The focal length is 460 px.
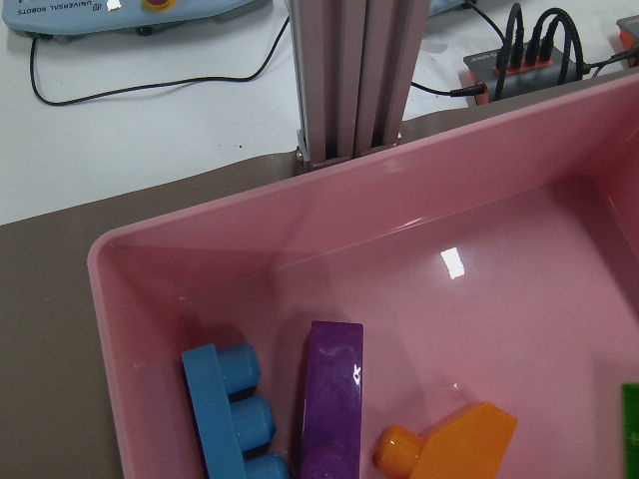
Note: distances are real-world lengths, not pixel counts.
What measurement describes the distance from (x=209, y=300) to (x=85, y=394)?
9.5 cm

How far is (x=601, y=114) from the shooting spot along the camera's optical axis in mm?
263

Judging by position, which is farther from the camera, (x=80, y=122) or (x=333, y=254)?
(x=80, y=122)

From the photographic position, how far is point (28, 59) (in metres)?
0.520

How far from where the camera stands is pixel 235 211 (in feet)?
0.753

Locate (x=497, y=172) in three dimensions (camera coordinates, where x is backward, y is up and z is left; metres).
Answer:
(-0.288, 0.043, -0.110)

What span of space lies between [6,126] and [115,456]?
390mm

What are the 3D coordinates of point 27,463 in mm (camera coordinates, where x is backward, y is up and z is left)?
(-279, -134, 177)

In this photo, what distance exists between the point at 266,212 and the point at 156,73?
1.154 feet

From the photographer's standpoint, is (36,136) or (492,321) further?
(36,136)

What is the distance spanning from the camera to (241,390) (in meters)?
0.288

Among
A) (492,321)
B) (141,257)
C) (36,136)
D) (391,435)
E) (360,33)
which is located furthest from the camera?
(36,136)

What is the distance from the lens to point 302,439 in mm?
257

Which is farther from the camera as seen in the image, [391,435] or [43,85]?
[43,85]

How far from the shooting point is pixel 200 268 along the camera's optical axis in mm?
279

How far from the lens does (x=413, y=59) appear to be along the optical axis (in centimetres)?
24.4

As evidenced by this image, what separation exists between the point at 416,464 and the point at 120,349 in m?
0.170

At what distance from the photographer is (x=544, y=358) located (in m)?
0.292

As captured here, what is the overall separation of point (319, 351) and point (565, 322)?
0.162m

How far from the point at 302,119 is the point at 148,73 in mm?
305

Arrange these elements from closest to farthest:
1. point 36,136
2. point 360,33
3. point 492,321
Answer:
point 360,33
point 492,321
point 36,136

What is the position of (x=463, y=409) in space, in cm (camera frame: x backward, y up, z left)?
(-28.0, -10.1, -8.7)

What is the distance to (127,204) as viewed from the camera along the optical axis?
337mm
